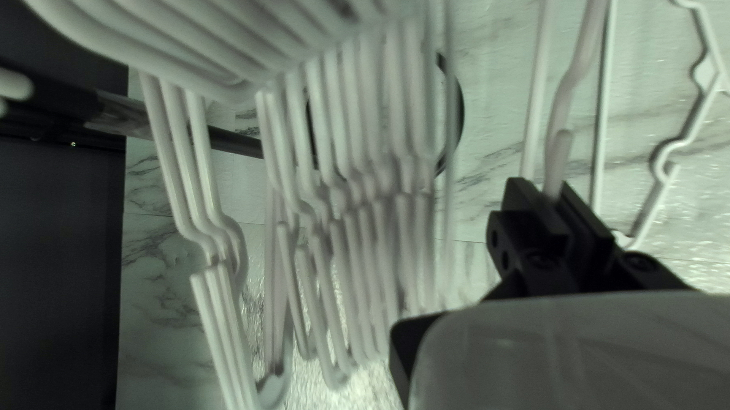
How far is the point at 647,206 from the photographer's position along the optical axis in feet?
1.11

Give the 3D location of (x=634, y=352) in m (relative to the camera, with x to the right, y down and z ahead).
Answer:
(0.047, 0.024, 0.073)

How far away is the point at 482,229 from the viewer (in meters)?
0.38

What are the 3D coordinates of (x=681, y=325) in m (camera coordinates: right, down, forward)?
(0.059, 0.020, 0.077)

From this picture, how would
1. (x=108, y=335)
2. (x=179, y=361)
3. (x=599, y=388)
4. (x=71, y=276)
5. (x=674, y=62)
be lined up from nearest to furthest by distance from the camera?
(x=599, y=388) < (x=674, y=62) < (x=179, y=361) < (x=71, y=276) < (x=108, y=335)

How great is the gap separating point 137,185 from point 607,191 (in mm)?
504

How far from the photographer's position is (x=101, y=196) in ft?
2.00

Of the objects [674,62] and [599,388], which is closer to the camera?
[599,388]

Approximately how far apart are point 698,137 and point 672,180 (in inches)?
1.46

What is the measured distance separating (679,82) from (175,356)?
569 mm

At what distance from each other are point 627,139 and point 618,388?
1.107 feet

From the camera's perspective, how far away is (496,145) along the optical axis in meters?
0.38

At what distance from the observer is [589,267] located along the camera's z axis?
0.401 ft

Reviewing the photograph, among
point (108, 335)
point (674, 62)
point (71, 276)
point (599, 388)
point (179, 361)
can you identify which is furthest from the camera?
point (108, 335)

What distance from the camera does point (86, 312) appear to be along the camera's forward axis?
23.23 inches

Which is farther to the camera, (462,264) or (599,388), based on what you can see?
(462,264)

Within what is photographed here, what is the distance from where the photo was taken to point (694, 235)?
0.33m

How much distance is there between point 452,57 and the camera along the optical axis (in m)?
0.38

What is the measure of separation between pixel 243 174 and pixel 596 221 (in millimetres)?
394

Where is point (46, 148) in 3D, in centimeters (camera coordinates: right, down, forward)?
(-41.2, -8.8, 53.8)

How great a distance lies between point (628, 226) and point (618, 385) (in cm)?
32.7

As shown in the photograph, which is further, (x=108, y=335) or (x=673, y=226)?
(x=108, y=335)

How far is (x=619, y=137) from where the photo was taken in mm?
344
